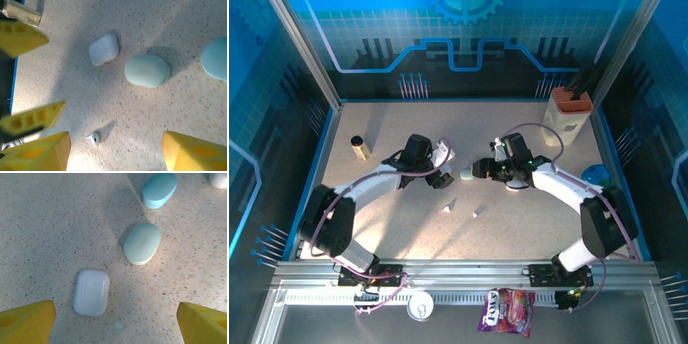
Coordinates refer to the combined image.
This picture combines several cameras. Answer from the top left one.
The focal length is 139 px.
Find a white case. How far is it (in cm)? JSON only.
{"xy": [104, 50], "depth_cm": 23.0}
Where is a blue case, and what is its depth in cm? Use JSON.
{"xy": [216, 58], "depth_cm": 13.1}
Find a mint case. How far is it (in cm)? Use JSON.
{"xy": [147, 70], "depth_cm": 17.3}
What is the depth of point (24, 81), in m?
0.496
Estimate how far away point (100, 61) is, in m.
0.241
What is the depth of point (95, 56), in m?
0.242
